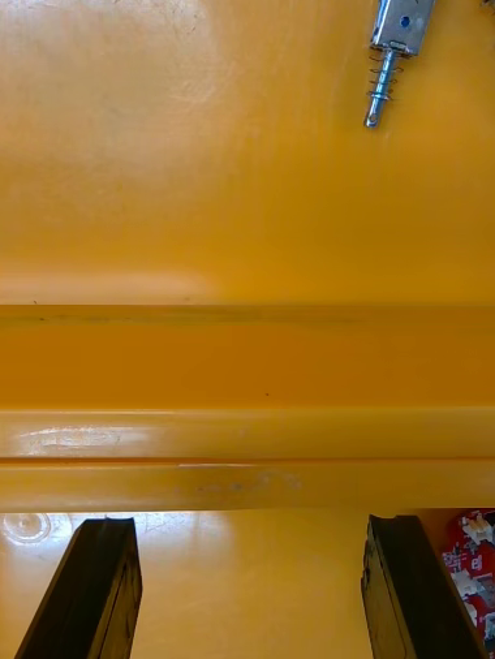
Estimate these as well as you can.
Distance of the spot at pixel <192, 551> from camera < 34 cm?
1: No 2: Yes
2: Yes
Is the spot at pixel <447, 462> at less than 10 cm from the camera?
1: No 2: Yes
1: No
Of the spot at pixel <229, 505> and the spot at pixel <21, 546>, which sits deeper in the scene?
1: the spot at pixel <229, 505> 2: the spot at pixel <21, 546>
2: the spot at pixel <21, 546>
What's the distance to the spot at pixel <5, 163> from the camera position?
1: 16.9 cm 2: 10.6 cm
1: 16.9 cm
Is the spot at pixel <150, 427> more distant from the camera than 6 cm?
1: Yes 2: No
1: Yes
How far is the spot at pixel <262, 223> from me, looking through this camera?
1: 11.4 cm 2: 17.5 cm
2: 17.5 cm
